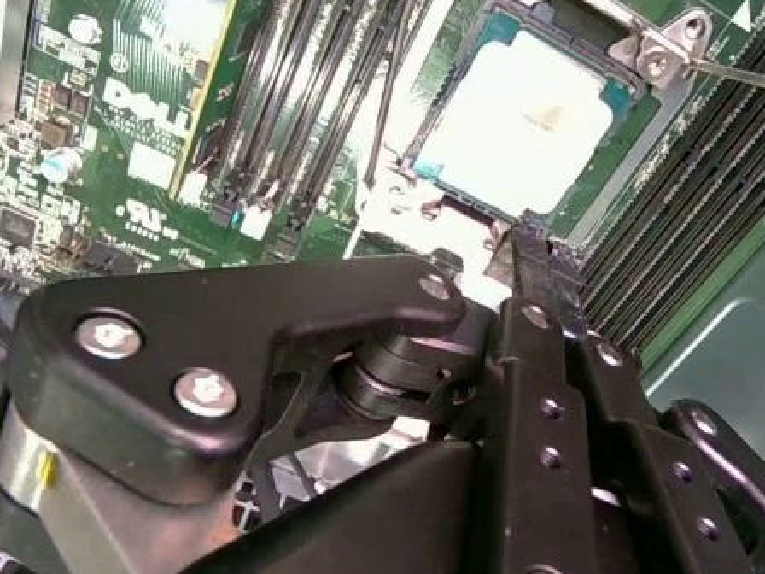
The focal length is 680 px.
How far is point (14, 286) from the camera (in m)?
0.243
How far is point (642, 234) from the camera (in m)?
0.220
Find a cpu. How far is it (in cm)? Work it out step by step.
Pixel: (521, 120)
Edges: (478, 198), (564, 55)
Apparent span = √((564 - 478)² + (198 - 55)²) = 167 px
Real span ≈ 4.8 cm
Depth = focal length × real span / apparent span = 680 × 4.8 / 167 = 19.5 cm
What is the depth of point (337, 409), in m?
0.108
